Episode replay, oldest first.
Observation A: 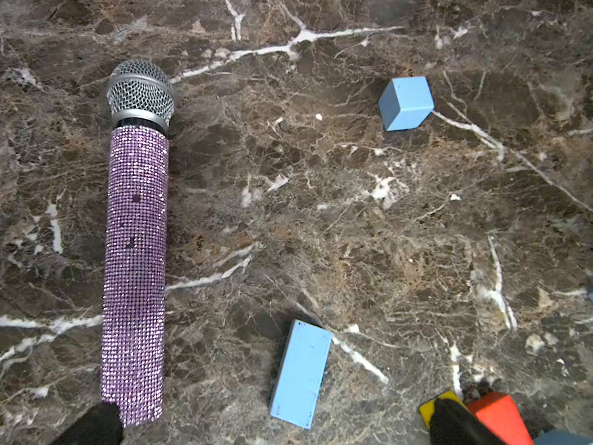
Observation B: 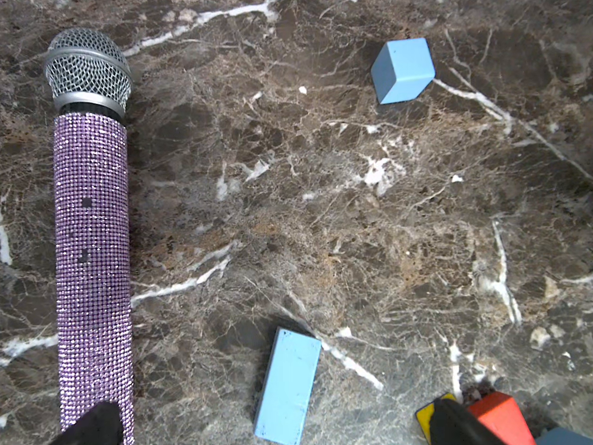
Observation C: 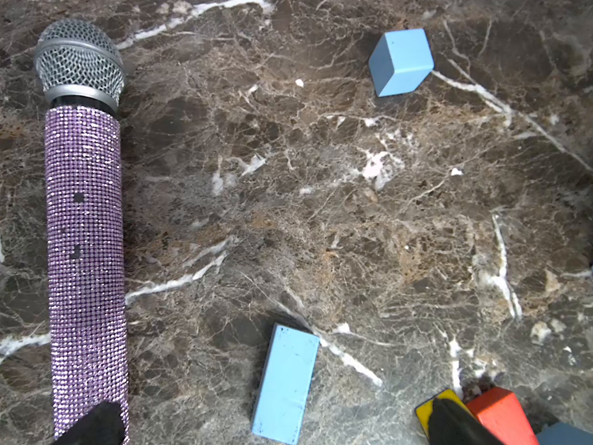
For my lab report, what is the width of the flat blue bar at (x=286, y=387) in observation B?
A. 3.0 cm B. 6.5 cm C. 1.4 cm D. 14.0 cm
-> A
